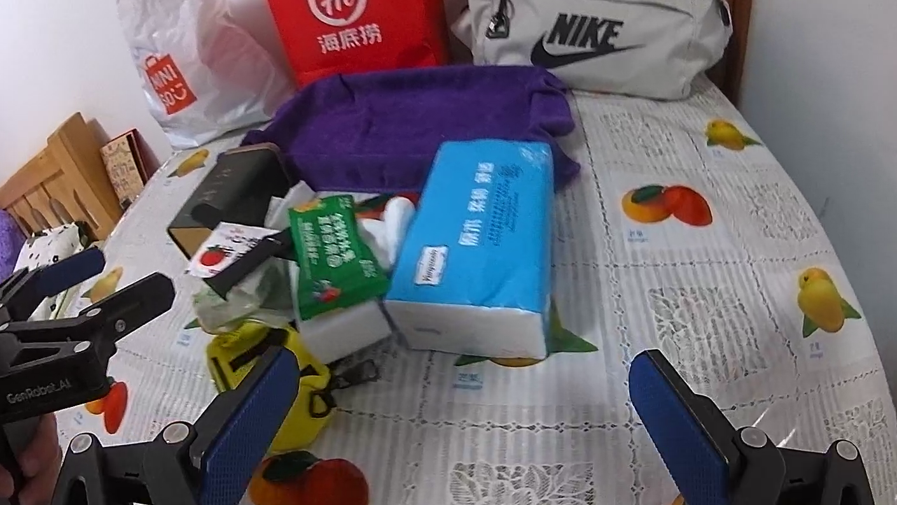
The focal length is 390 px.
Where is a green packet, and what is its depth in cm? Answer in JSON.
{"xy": [340, 272], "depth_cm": 22.7}
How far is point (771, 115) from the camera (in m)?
0.47
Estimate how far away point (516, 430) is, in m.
0.20
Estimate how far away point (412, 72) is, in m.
0.49
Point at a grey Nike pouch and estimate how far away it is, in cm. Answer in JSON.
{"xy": [605, 27], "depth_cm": 39.8}
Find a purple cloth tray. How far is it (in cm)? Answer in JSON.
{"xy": [361, 131], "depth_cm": 44.1}
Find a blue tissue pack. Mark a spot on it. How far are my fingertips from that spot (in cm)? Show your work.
Where the fingertips would meet: pixel (467, 346), depth ~ 12.9 cm
Blue tissue pack: pixel (471, 277), depth ~ 20.9 cm
Forward = object depth - fingertip depth = 20.9 - 12.9 = 8.0 cm
Right of the fingertips ~ 0.3 cm
Down from the fingertips ~ -1.5 cm
Straight-line distance = sqrt(forward**2 + right**2 + down**2) = sqrt(8.0**2 + 0.3**2 + (-1.5)**2) = 8.1 cm
